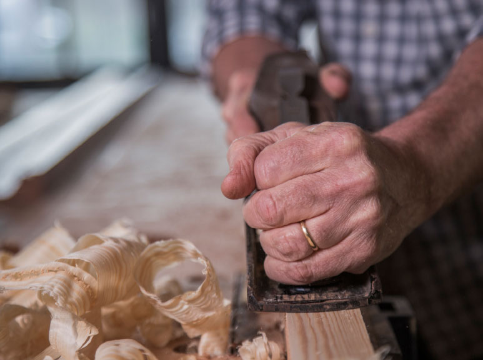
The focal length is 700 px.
the curled wood shaving seen at (187, 304) z distance from camera:
0.34 m.
range to the hand plane:
0.41 m.
the gold wedding ring observed depth:
0.33 m.
the curled wood shaving seen at (187, 304) measured width:
0.03 m.
object width the hand plane:
0.08 m.
